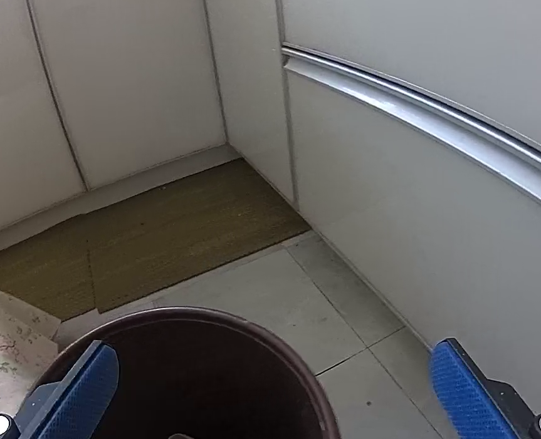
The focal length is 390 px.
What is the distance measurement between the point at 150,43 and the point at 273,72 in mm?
377

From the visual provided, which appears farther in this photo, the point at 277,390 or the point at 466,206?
the point at 466,206

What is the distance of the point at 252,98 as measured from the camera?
2.539 ft

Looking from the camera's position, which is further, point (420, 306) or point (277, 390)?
point (420, 306)

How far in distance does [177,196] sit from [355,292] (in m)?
0.551

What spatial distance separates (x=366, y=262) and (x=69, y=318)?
593mm

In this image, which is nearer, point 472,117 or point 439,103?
point 472,117

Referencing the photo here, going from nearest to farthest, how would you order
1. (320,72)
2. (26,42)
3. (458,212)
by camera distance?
(458,212), (320,72), (26,42)

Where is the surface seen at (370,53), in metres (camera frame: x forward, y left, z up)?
(0.394, -0.110, 0.186)

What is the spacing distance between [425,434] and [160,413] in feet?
1.190

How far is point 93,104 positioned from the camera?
0.833 m

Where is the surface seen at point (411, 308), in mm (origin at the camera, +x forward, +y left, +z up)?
(493, -192, -120)

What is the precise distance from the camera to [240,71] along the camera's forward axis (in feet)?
2.551

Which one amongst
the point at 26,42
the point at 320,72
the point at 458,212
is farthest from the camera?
the point at 26,42

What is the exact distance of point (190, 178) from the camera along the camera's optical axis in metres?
1.075

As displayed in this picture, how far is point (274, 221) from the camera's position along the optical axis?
0.882 metres

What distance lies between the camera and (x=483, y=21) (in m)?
0.245

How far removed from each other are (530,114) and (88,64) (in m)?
0.865

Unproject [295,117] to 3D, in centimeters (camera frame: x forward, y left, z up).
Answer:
(62.6, -4.1, 17.0)

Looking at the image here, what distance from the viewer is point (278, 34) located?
570 millimetres

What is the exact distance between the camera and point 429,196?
0.389 meters

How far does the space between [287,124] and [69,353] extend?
0.506m

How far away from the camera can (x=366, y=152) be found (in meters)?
0.474
